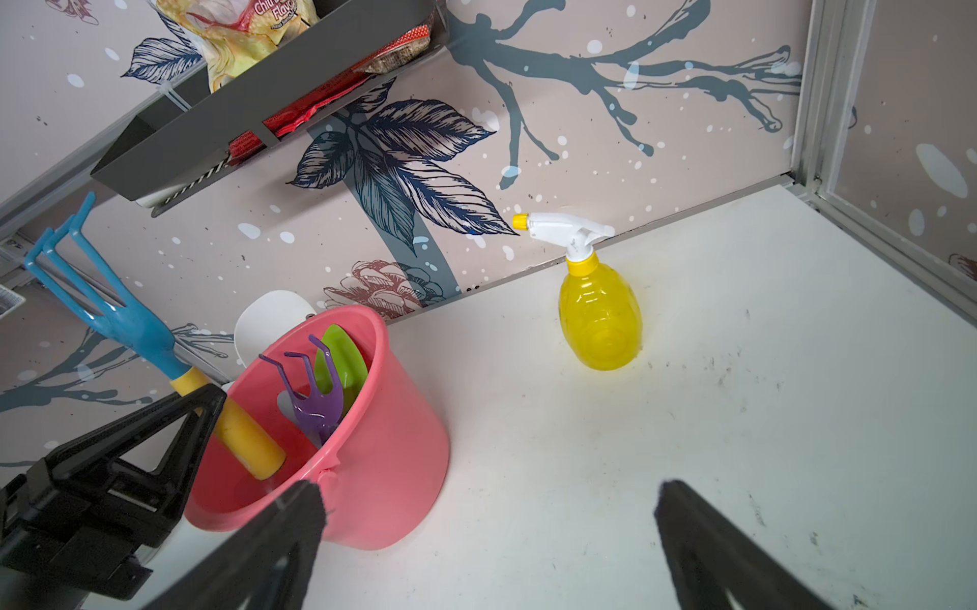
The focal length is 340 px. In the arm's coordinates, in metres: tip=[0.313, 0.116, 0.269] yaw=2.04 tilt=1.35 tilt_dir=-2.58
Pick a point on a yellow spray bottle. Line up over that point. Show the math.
Yellow spray bottle: pixel (599, 316)
Where the gripper would land: below the image
Gap right in the image ≈ 0.049 m
Gap up in the image ≈ 0.222 m
Image right, in the arm's axes = (cos(yaw), sin(yaw)) = (cos(2.04), sin(2.04)) = (-0.452, 0.892)
Image up, in the arm's axes = (-sin(yaw), cos(yaw)) = (-0.892, -0.452)
Move = gap right × image right + gap up × image up = 0.049 × (-0.452, 0.892) + 0.222 × (-0.892, -0.452) = (-0.220, -0.057) m
Goal = tip + move = (0.313, 0.116) + (-0.220, -0.057) = (0.093, 0.059) m
Length of the move = √((-0.220)² + (-0.057)²) = 0.227 m
Lined up before the move (within 0.02 m)? 0.227 ≥ 0.02, so no
